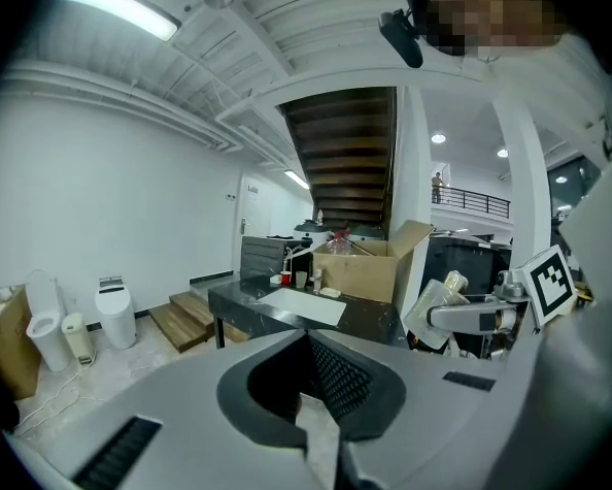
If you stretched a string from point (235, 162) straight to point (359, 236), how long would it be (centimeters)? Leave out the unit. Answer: 260.6
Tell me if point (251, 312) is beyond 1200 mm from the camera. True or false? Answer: False.
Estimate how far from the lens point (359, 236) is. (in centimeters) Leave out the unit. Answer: 189.5
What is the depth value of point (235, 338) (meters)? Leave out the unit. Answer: 1.454
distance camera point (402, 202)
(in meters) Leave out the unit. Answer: 1.627
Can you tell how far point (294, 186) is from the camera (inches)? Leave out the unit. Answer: 187.6
